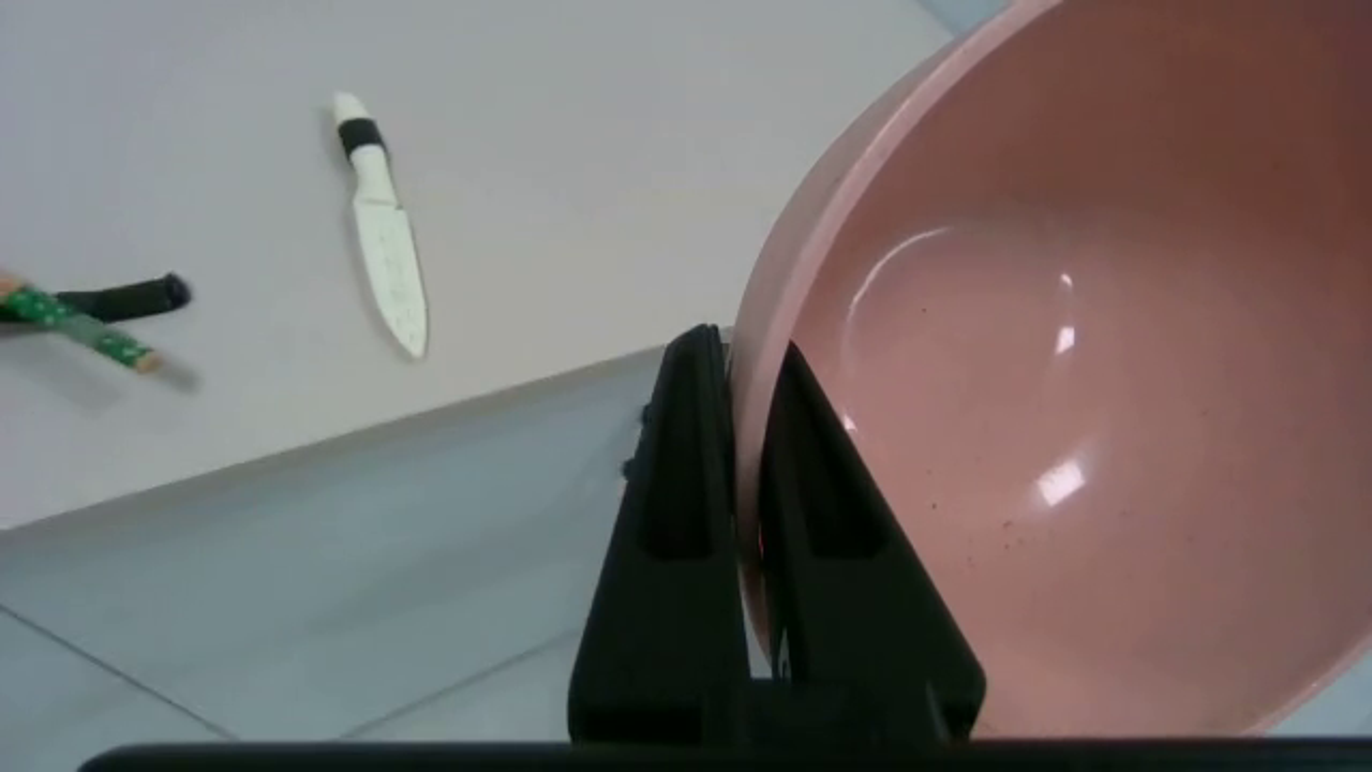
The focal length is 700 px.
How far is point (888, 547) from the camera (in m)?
0.08
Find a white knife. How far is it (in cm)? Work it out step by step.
Position in the image: (382, 224)
Endpoints: (359, 229), (409, 218)
Apparent size = √((409 - 359)² + (229 - 218)²) = 51 px
True size ≈ 2.7 cm
Depth = focal length · true size / apparent size = 700 · 2.7 / 51 = 37.1 cm
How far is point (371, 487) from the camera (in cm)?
38.6
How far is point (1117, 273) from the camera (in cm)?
15.4
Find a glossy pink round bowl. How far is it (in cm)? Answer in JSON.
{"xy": [1060, 281], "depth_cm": 15.7}
